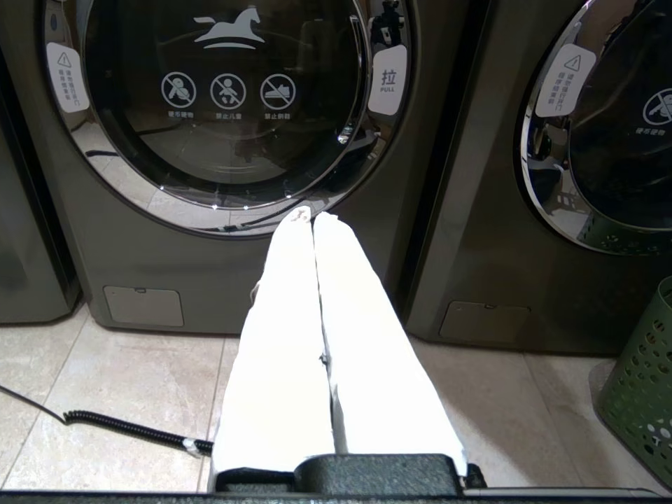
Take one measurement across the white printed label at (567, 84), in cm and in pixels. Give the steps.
True size ≈ 5.4 cm
Opposite edges: (546, 75), (580, 90)
Apparent size = √((580 − 546)² + (90 − 75)²) = 37 px
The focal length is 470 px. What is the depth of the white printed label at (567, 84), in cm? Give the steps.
Distance = focal length × true size / apparent size = 470 × 5.4 / 37 = 68.6 cm
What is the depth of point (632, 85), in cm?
64.7
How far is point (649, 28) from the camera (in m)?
0.600
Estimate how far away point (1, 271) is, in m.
0.951
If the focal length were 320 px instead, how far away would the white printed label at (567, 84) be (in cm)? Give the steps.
Distance = focal length × true size / apparent size = 320 × 5.4 / 37 = 46.7 cm
